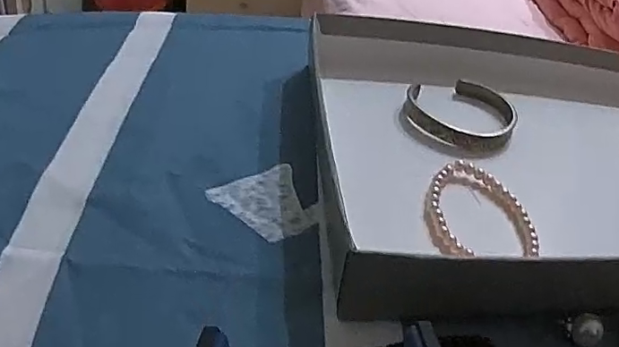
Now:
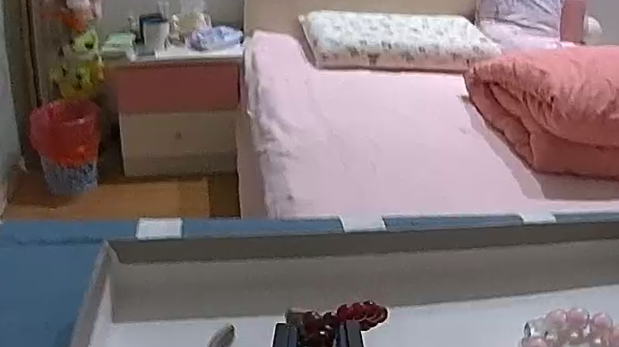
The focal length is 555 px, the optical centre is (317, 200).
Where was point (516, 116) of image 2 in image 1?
[576, 17]
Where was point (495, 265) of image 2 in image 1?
[601, 82]
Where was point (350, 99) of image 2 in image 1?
out of view
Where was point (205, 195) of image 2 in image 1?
hidden
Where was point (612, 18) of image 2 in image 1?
out of view
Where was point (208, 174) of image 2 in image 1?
hidden
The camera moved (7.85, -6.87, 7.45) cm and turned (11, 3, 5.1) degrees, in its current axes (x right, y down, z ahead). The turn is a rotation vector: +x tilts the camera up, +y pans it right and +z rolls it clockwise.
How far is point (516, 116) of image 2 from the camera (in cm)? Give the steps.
Same point in image 1: (576, 17)
Lens distortion: too large to triangulate
Estimated depth ~ 130.0 cm
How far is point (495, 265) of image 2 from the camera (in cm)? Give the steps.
Same point in image 1: (601, 82)
Lens distortion: too large to triangulate
Estimated depth ~ 30.1 cm
